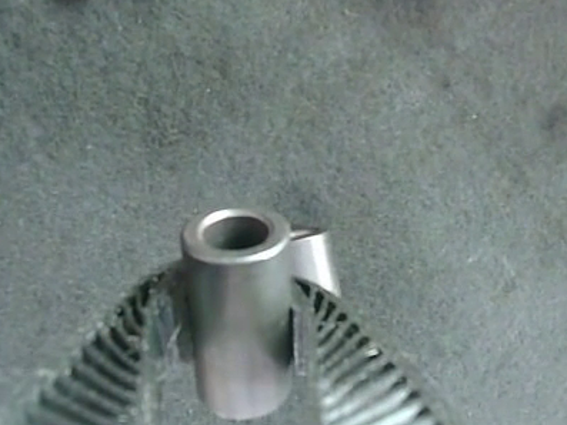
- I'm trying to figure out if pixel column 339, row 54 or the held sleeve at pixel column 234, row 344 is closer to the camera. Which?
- The held sleeve at pixel column 234, row 344.
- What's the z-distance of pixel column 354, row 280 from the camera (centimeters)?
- 20 cm.
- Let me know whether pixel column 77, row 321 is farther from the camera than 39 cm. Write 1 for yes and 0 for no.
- 0
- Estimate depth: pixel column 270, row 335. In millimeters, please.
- 119 mm.
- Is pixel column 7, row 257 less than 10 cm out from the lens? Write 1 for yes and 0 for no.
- 0
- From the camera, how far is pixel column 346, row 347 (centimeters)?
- 11 cm.
